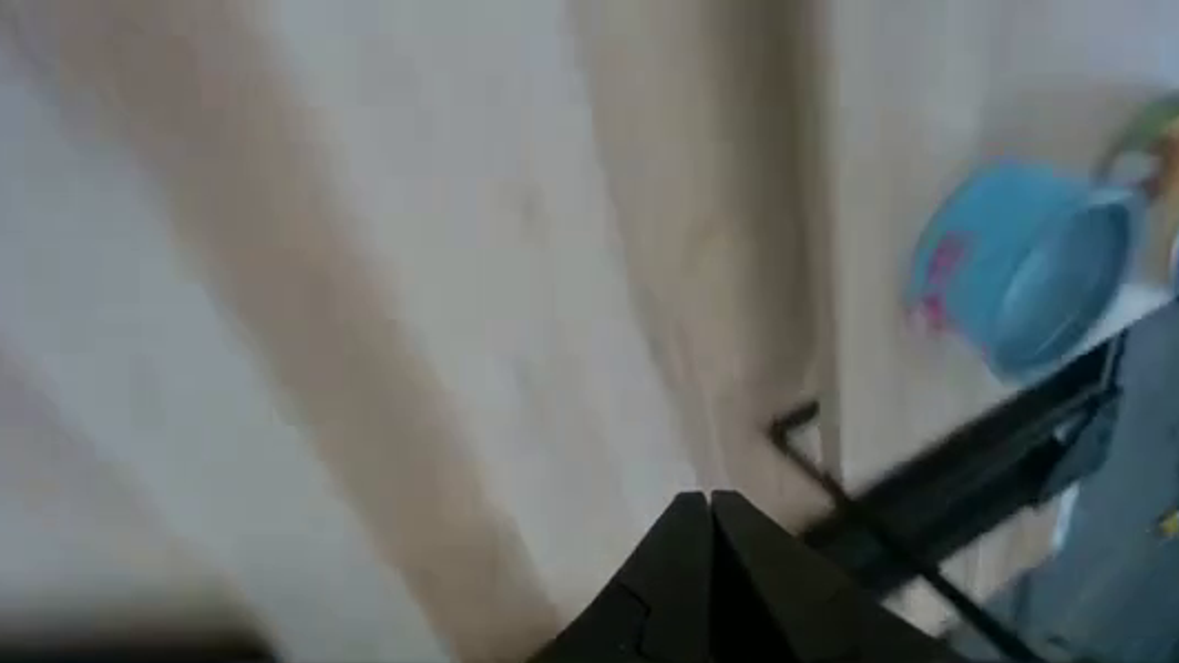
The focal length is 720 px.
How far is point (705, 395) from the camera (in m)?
0.284
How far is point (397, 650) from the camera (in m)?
0.278
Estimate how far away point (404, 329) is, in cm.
21.2
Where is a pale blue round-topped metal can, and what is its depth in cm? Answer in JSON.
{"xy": [1029, 245], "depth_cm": 20.3}
